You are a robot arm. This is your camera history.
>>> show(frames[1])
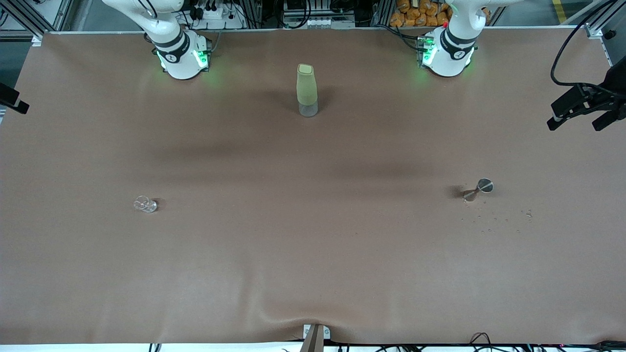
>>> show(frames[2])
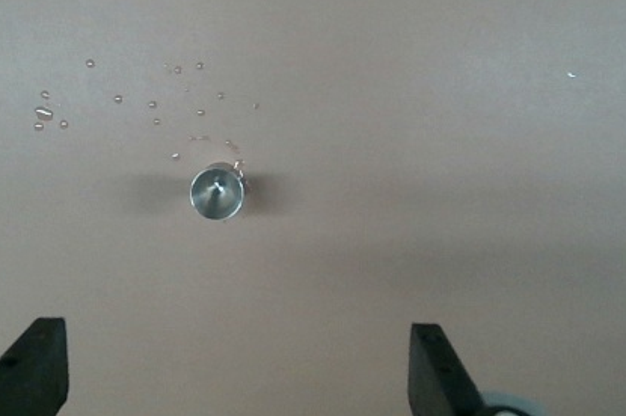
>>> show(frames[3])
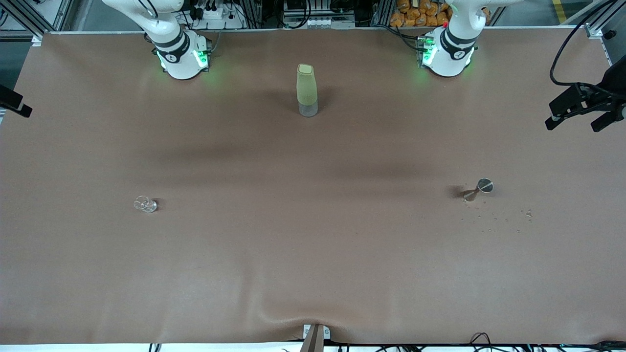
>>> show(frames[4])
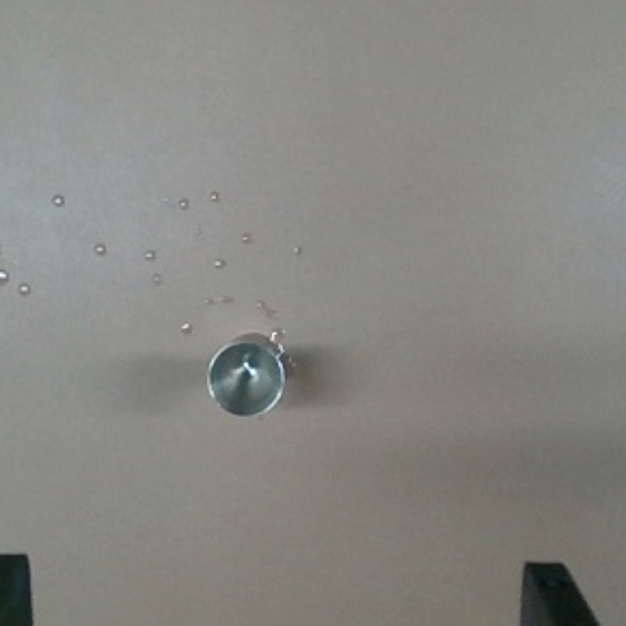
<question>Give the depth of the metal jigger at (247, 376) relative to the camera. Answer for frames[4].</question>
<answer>53.4 centimeters</answer>
